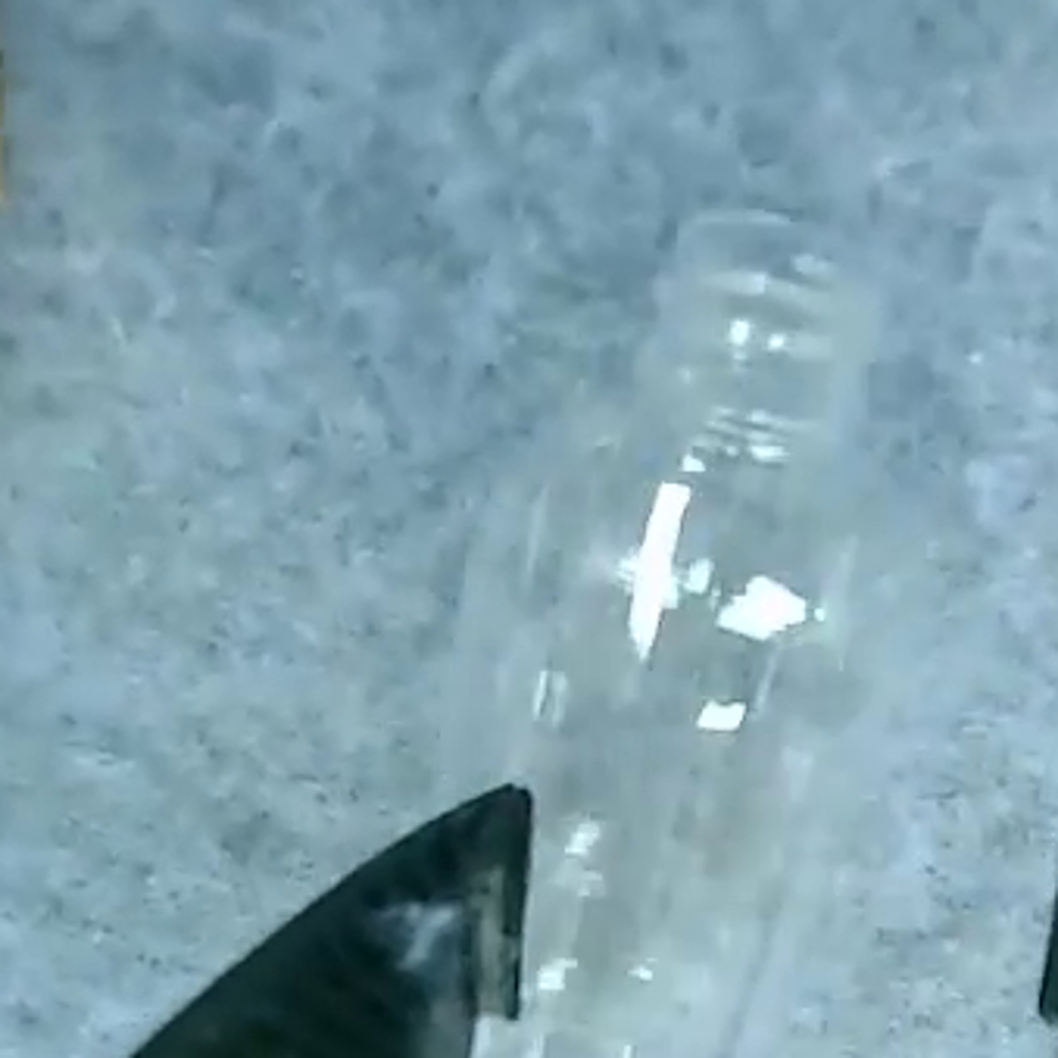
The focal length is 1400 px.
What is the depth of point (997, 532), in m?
0.142
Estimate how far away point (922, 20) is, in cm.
11.9
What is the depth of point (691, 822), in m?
0.167
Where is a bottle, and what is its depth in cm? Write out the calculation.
Pixel: (650, 672)
Edges: (447, 726), (810, 765)
Apparent size = √((810 − 447)² + (765 − 726)²) = 365 px
Real size ≈ 4.2 cm
Depth = focal length × real size / apparent size = 1400 × 4.2 / 365 = 16.1 cm
